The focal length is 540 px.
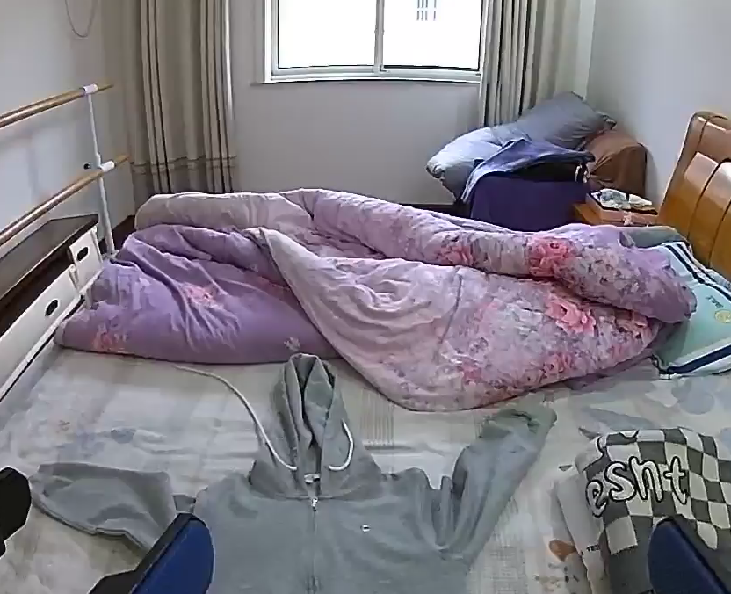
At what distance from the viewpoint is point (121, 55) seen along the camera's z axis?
322.8cm

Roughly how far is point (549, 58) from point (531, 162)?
1189 mm

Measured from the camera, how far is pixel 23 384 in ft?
3.940

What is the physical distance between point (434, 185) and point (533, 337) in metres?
2.642

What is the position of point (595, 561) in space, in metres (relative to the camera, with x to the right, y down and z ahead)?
(0.352, 0.407, 0.710)

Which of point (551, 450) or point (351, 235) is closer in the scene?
point (551, 450)

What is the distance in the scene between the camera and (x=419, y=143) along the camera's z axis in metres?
3.547

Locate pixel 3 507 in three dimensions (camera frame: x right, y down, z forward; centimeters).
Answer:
(-10.5, 5.4, 12.0)

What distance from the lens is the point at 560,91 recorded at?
3265 mm

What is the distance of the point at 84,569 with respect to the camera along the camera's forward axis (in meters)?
0.751

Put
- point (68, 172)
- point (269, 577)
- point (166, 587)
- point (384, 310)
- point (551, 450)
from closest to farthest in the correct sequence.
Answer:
1. point (166, 587)
2. point (269, 577)
3. point (551, 450)
4. point (384, 310)
5. point (68, 172)

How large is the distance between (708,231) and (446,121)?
2.191 metres

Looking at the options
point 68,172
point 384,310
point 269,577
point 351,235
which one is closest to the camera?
point 269,577

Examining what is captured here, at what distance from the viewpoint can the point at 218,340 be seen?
50.72 inches

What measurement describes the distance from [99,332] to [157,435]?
434 millimetres

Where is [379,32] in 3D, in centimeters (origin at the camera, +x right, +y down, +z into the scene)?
(4.4, -177.1, 331.6)

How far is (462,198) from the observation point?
8.918 ft

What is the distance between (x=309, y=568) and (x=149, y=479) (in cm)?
37.4

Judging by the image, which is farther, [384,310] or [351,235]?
[351,235]

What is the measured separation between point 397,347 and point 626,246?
2.011 ft

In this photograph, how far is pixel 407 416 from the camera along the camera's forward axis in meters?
1.107

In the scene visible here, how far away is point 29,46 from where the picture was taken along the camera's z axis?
2.361 metres

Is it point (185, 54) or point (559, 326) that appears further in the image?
point (185, 54)
